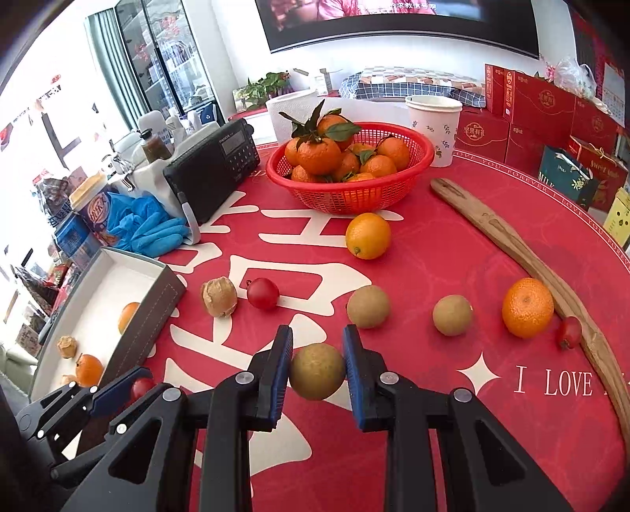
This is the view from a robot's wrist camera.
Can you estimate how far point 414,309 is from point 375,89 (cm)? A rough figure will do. Roughly 138 cm
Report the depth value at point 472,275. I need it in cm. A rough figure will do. Roughly 15 cm
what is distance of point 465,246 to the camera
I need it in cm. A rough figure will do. Roughly 17 cm
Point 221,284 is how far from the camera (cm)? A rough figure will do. Roughly 17 cm
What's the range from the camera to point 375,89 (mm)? Roughly 1046 mm
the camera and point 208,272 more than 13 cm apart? Yes
